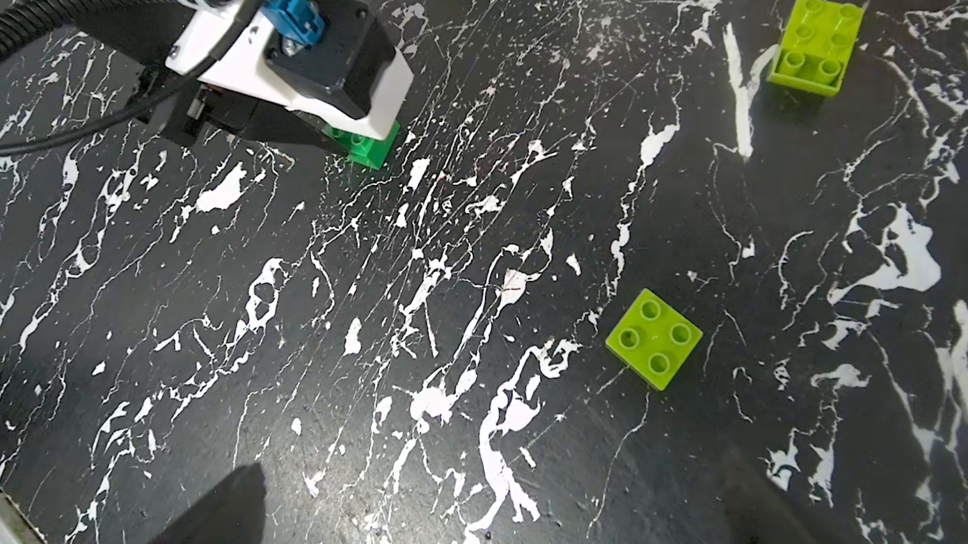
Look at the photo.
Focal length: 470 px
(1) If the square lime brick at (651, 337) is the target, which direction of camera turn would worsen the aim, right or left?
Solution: left
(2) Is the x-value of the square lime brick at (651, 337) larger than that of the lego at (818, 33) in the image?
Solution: no
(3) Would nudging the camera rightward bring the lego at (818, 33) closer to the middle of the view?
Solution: yes
